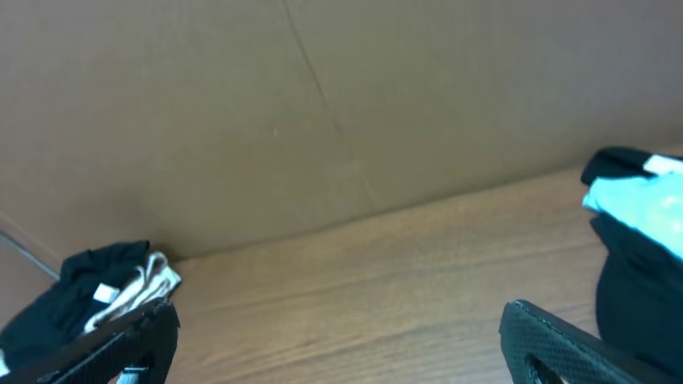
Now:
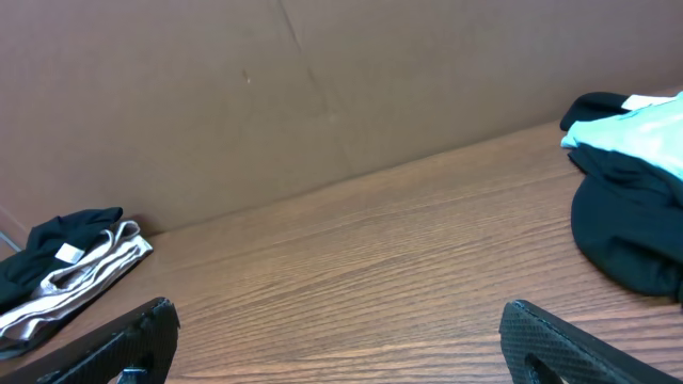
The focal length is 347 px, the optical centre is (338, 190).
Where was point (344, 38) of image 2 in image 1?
[372, 95]
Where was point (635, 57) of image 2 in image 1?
[659, 113]
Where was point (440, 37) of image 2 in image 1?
[468, 95]
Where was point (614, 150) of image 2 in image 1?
[637, 230]
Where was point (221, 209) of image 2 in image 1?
[245, 240]
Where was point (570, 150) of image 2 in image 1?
[592, 215]
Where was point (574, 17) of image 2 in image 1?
[603, 78]
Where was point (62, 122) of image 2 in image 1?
[87, 164]
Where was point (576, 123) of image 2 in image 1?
[598, 180]
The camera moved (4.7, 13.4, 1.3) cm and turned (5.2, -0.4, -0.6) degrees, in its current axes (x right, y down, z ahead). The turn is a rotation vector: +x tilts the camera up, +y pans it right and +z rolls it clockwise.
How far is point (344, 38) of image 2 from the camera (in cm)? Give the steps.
Same point in image 1: (372, 95)
Lens distortion: small
Corrected for the turn = (372, 95) rotated by (-5.2, 0.4, 0.6) degrees = (375, 128)
Shift in y = 128 − 38 = 90 px
Pixels from centre = 128 − 190 = -62 px
Depth = (focal length × move down − pixels from centre × move ahead) ÷ shift = (347 × 13.4 − (-62) × 1.3) ÷ 90 = (4649.8 − (-80.6)) ÷ 90 = 4730.4 ÷ 90 = 52.6 cm
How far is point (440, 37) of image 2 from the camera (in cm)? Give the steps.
Same point in image 1: (468, 95)
Lens distortion: small
Corrected for the turn = (468, 95) rotated by (-5.2, 0.4, 0.6) degrees = (469, 129)
Shift in y = 129 − 37 = 92 px
Pixels from centre = 129 − 190 = -61 px
Depth = (focal length × move down − pixels from centre × move ahead) ÷ shift = (347 × 13.4 − (-61) × 1.3) ÷ 92 = (4649.8 − (-79.3)) ÷ 92 = 4729.1 ÷ 92 = 51.4 cm
